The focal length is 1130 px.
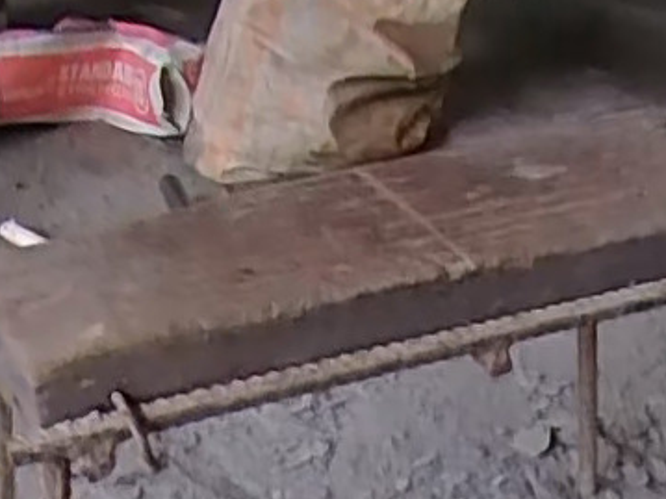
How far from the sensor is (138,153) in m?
1.436

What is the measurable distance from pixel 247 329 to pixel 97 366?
6.1cm

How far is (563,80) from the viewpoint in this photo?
1634mm

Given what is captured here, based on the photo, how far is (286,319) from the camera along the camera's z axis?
45.9 cm

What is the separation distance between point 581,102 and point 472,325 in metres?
1.114

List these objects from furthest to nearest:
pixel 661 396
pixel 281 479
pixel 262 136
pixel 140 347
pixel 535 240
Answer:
pixel 262 136 > pixel 661 396 > pixel 281 479 > pixel 535 240 > pixel 140 347

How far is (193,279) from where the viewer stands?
18.83 inches

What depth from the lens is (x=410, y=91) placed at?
4.468ft

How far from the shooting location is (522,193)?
0.545 metres

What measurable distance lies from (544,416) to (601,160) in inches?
14.07

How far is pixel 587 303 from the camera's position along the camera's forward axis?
51.6 cm

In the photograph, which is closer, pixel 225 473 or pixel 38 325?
pixel 38 325

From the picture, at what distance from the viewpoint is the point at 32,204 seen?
1306 mm

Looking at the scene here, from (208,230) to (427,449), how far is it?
40.7cm

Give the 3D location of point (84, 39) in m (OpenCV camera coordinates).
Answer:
(-0.304, -0.257, 1.386)

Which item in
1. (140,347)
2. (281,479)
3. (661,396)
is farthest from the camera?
(661,396)

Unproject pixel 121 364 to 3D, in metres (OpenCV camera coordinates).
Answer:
(-0.082, 0.045, 0.439)

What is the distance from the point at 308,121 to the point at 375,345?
0.868m

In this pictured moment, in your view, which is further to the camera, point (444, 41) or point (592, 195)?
point (444, 41)

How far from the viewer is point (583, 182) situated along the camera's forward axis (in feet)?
1.836

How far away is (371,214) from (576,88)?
1.135 metres

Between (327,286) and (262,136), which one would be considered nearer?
(327,286)

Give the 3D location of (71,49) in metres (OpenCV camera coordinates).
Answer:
(-0.316, -0.242, 1.367)
